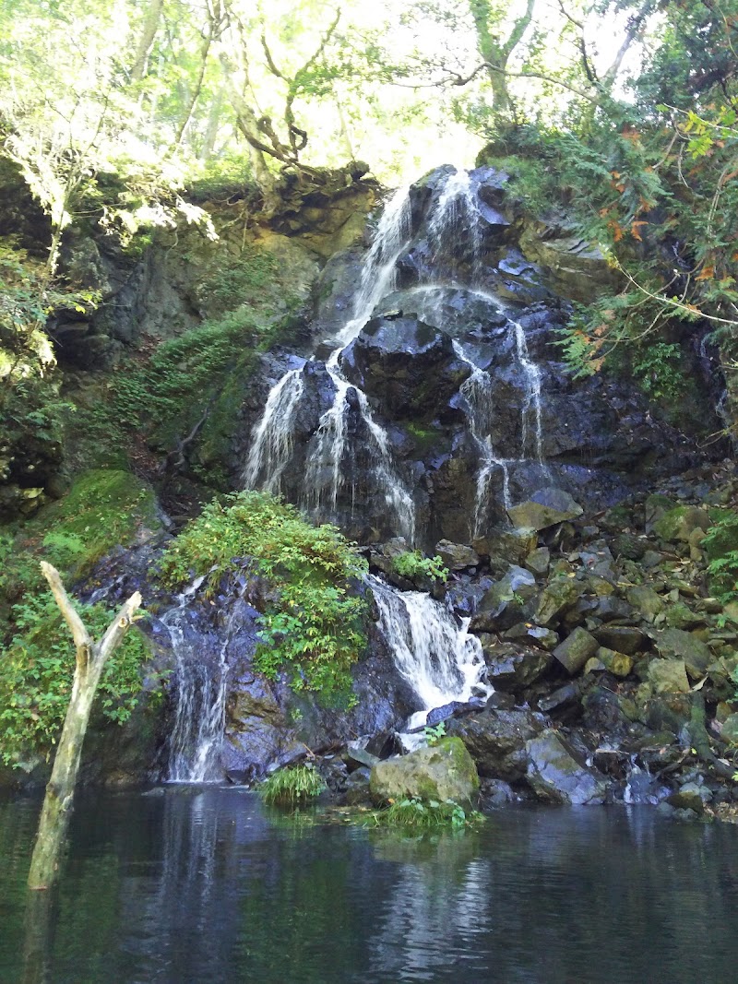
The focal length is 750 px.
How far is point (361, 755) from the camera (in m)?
8.53
